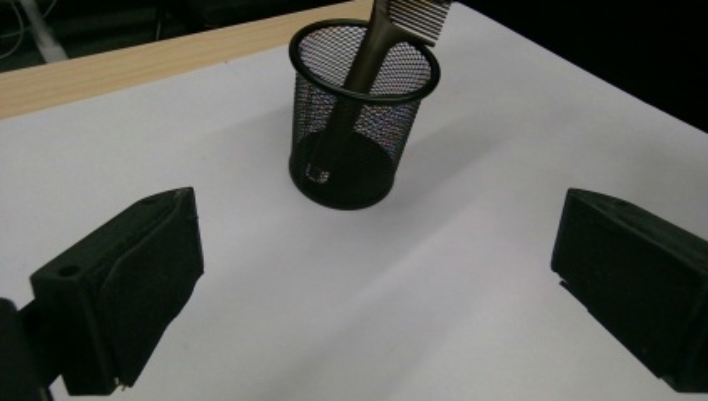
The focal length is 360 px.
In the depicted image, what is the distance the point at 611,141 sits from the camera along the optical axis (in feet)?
1.245

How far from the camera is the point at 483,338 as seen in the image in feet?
0.720

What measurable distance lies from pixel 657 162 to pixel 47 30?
1750 millimetres

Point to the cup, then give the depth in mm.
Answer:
[363, 114], 199 mm

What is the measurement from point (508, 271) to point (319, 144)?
0.157 metres

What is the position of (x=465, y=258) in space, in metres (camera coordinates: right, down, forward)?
(0.078, 0.040, 0.255)

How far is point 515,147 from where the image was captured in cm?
34.5

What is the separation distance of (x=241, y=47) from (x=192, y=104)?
14.2 centimetres

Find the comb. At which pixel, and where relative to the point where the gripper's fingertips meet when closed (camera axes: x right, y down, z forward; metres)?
(373, 64), offset (0.003, -0.096, 0.121)

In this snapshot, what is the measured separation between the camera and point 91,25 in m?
1.494

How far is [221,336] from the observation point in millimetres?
196

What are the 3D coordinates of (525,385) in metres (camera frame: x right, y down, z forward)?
(0.098, 0.105, 0.205)

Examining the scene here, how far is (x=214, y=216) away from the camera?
0.243m

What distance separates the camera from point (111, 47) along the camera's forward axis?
141.9 centimetres

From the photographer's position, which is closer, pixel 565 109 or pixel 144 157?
pixel 144 157

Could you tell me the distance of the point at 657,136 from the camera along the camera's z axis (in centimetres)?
40.0

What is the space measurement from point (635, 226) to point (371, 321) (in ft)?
0.537

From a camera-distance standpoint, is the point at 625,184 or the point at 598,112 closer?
the point at 625,184

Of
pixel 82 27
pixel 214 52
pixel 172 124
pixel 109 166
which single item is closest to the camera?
pixel 109 166
